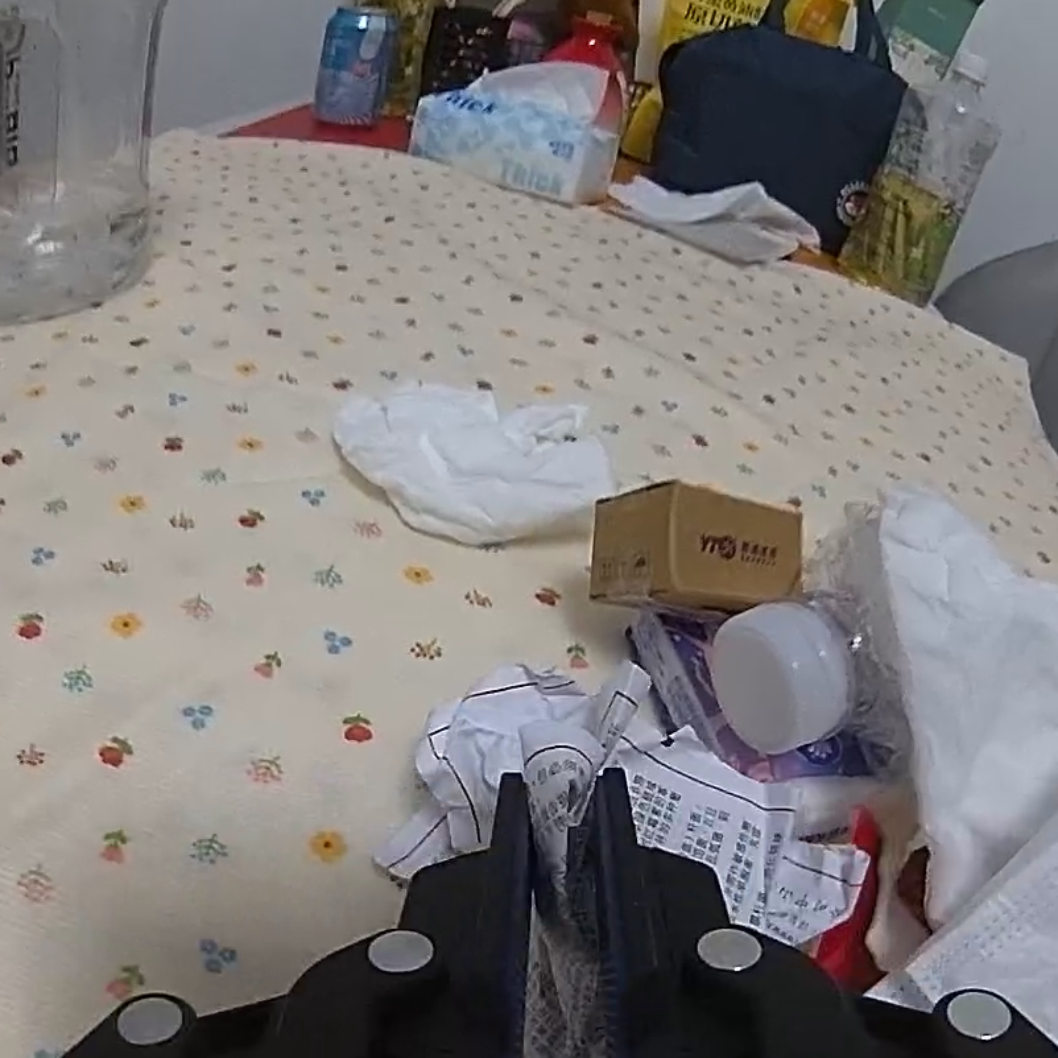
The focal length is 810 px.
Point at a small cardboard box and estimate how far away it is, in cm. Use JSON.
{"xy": [694, 545], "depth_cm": 18.1}
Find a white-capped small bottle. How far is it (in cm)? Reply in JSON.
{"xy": [780, 670], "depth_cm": 16.2}
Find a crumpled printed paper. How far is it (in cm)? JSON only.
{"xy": [662, 802], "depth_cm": 13.8}
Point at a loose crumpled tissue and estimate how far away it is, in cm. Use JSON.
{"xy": [476, 451], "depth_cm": 24.1}
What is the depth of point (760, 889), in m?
0.133
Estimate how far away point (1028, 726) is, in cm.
14.9
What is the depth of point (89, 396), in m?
0.248
